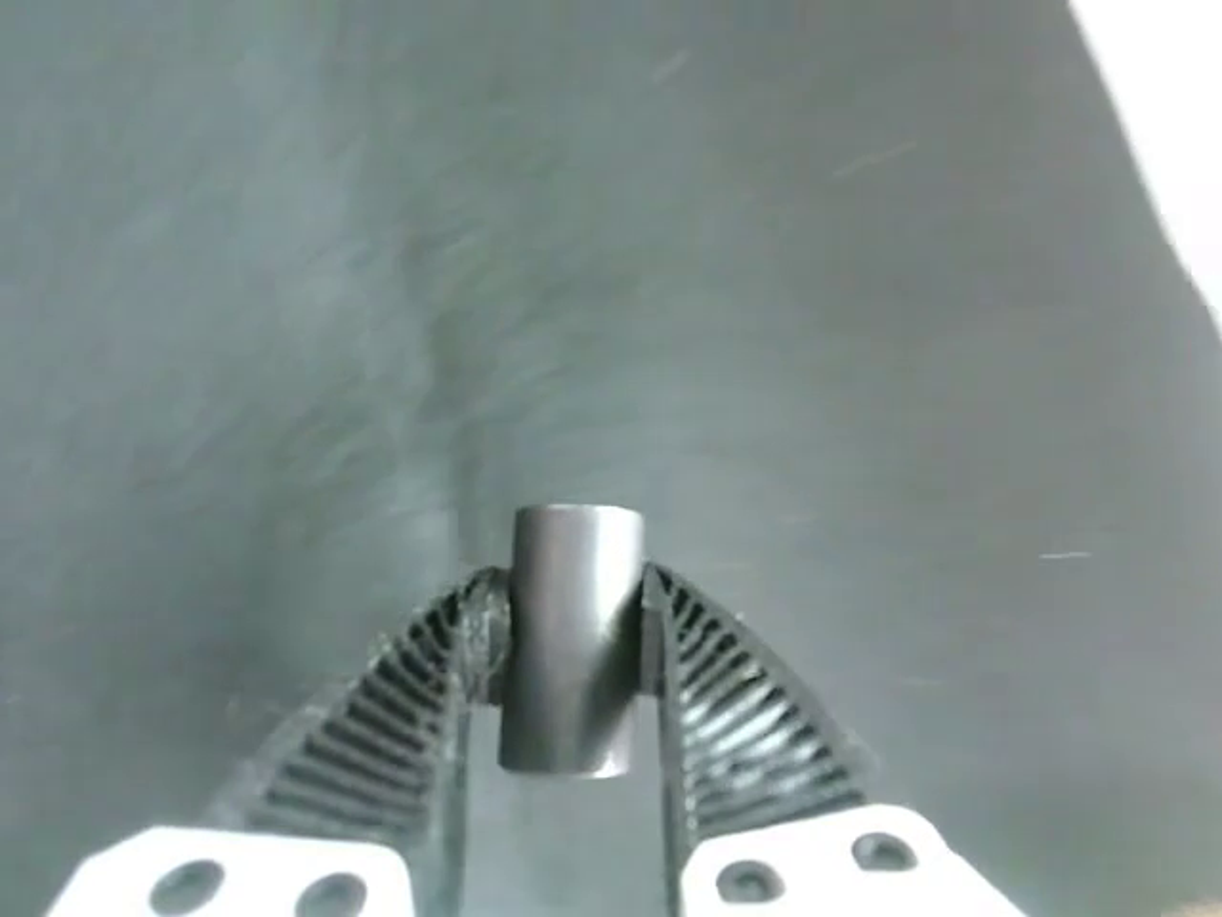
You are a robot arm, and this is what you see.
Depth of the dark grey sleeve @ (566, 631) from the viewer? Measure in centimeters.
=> I'd estimate 12.3 cm.
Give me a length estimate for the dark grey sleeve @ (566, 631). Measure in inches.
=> Around 1.5 in, longest side.
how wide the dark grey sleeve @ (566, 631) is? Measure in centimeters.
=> About 1.9 cm, judging by the image.
